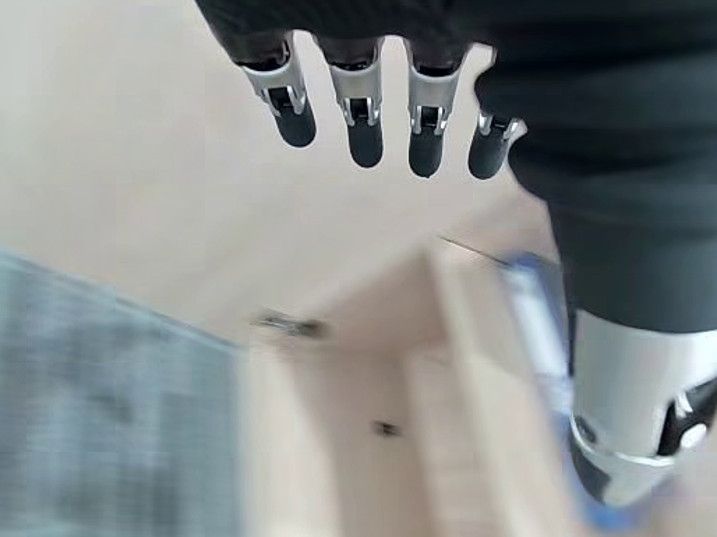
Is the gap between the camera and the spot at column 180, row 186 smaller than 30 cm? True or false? False.
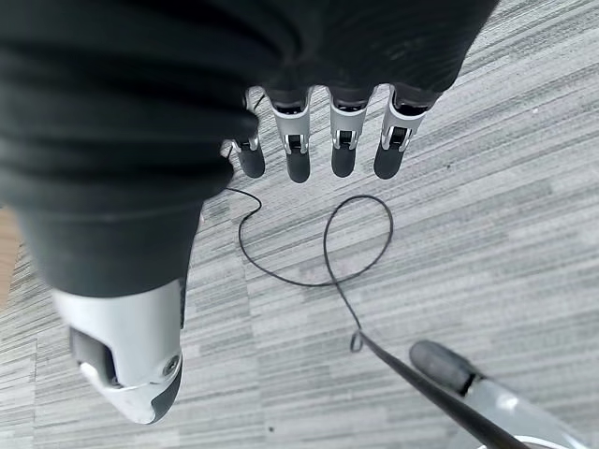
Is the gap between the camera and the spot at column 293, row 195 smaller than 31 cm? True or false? False.
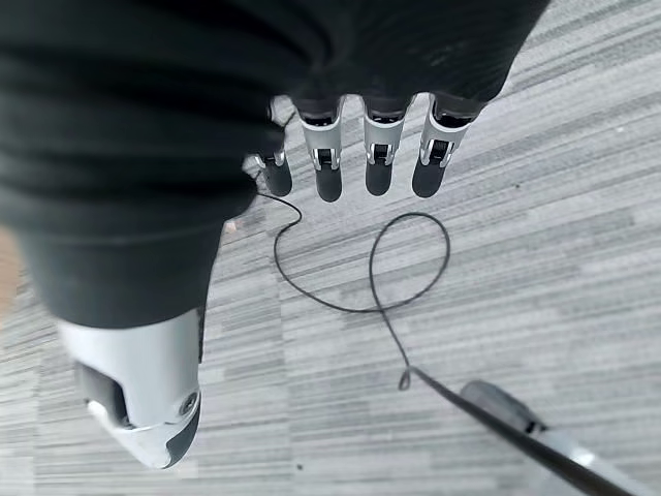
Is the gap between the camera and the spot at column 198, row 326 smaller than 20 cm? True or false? True.
